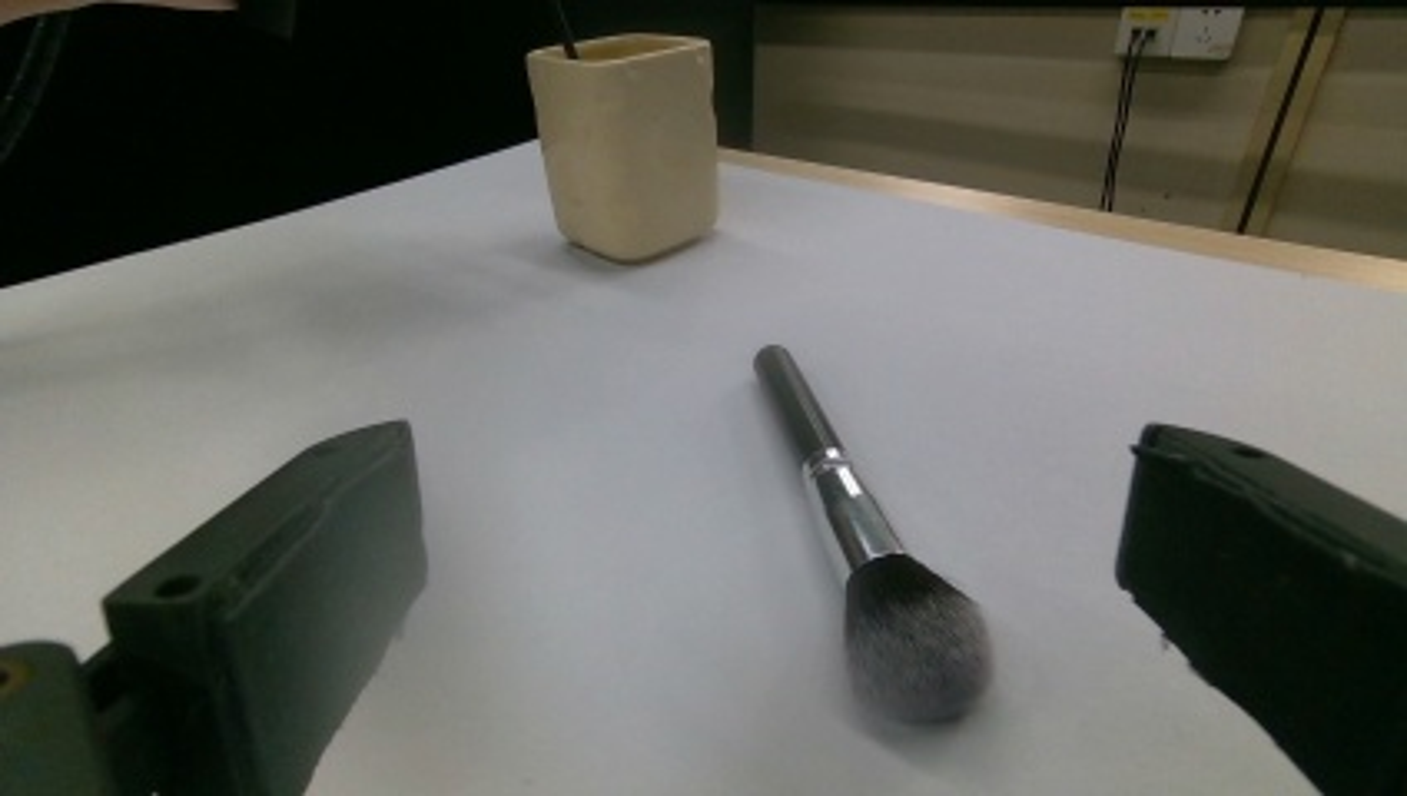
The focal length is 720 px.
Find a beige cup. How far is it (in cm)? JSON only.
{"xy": [628, 124], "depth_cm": 36.8}
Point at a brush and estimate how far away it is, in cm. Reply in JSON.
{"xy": [917, 628], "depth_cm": 16.2}
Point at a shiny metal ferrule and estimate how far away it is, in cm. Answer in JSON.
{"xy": [867, 538], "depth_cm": 19.7}
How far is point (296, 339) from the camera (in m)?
0.365
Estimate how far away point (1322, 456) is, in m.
0.237
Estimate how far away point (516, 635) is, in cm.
20.1
